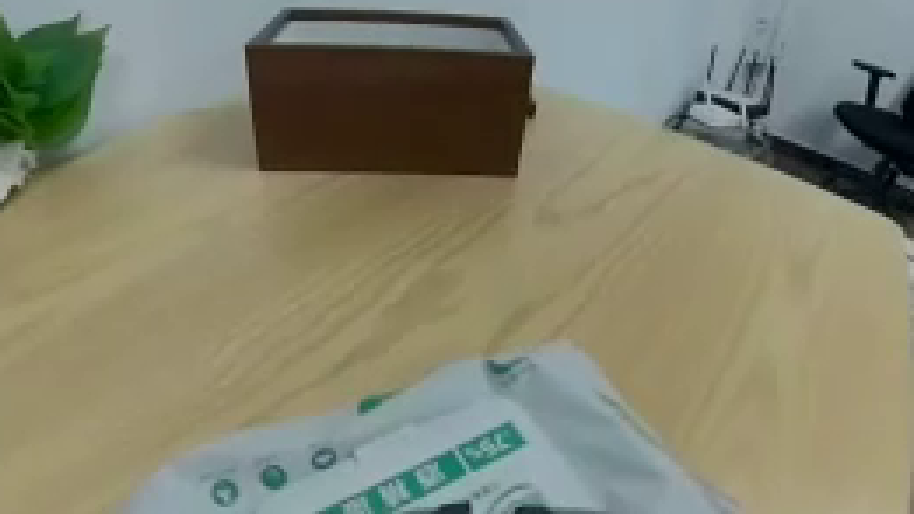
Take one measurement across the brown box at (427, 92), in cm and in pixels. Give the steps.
Physical size ≈ 20.2 cm
Endpoints: (249, 88), (525, 95)
Size in pixels = sqrt((525 - 249)^2 + (95 - 88)^2) = 276 px
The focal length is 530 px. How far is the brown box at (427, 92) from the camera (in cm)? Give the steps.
Depth = focal length * physical size / size in pixels = 530 * 20.2 / 276 = 38.8 cm
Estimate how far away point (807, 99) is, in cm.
246.0
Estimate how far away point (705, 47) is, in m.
2.02
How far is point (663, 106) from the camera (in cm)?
184.2
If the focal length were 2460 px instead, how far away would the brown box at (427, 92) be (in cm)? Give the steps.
Depth = focal length * physical size / size in pixels = 2460 * 20.2 / 276 = 180.0 cm
